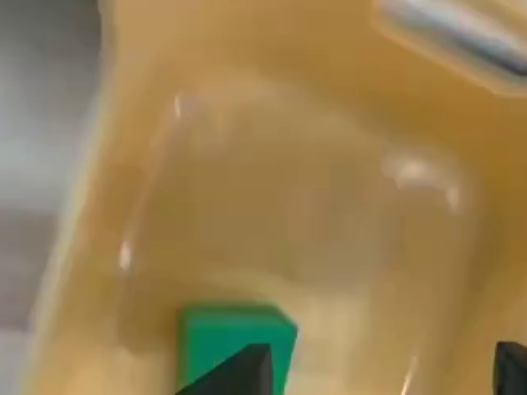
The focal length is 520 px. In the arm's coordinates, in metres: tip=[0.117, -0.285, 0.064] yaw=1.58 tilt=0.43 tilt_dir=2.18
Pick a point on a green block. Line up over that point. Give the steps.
Green block: pixel (224, 326)
Where the gripper would land: (296, 306)
Error right in the picture: about -0.026 m
Error up in the picture: about 0.000 m
Picture right, in the arm's axes = (cos(yaw), sin(yaw)) = (cos(1.58), sin(1.58)) = (-0.009, 1.000)
Picture up, in the arm's axes = (-sin(yaw), cos(yaw)) = (-1.000, -0.009)
Move = error right * picture right + error up * picture up = -0.026 * (-0.009, 1.000) + 0.000 * (-1.000, -0.009) = (0.000, -0.026) m
Target = tip + move = (0.117, -0.285) + (0.000, -0.026) = (0.117, -0.311) m
Distance to move = sqrt(0.000^2 + (-0.026)^2) = 0.026 m
Lined up before moving (within 0.02 m)? 0.026 >= 0.02, so no
